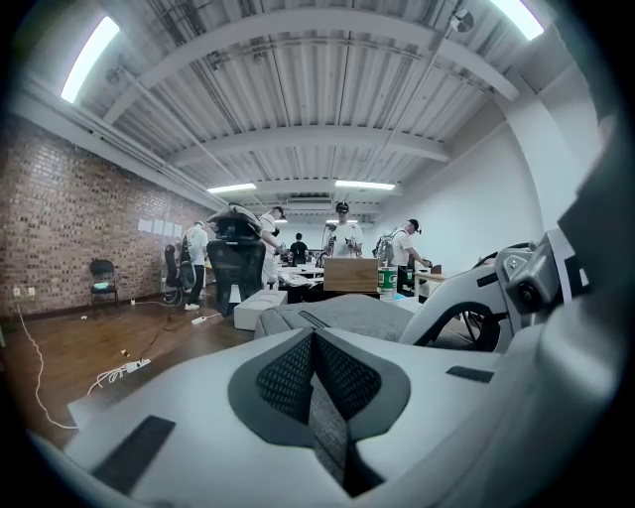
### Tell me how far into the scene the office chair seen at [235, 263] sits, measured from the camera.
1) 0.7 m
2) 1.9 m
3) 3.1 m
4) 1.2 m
4)

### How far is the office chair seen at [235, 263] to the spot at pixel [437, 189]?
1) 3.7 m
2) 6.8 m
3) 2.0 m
1)

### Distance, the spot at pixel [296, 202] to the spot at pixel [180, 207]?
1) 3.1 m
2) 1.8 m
1)

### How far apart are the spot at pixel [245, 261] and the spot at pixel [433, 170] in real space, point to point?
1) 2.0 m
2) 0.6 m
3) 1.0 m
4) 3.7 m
4)

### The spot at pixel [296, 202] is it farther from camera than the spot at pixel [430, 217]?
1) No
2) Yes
2)

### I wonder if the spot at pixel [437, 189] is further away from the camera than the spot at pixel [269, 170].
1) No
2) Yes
1)

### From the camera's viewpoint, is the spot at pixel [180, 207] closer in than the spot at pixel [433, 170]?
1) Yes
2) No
2)

